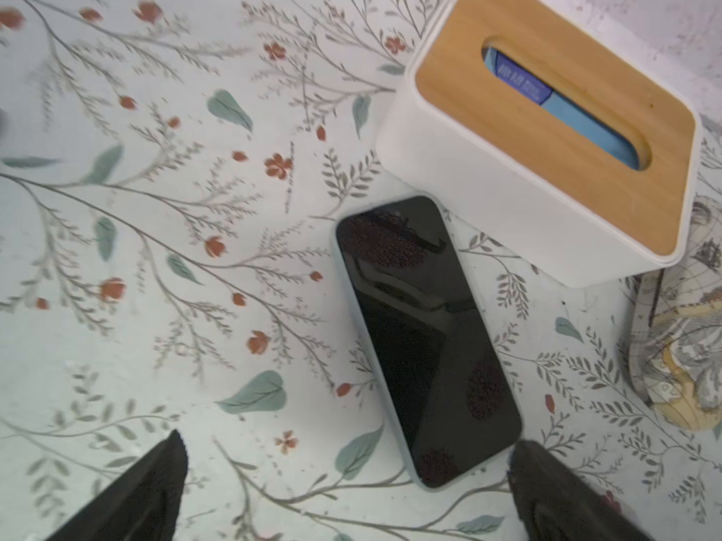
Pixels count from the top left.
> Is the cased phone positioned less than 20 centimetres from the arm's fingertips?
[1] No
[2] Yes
2
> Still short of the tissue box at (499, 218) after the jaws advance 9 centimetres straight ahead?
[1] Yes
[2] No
1
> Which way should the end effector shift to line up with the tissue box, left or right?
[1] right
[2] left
1
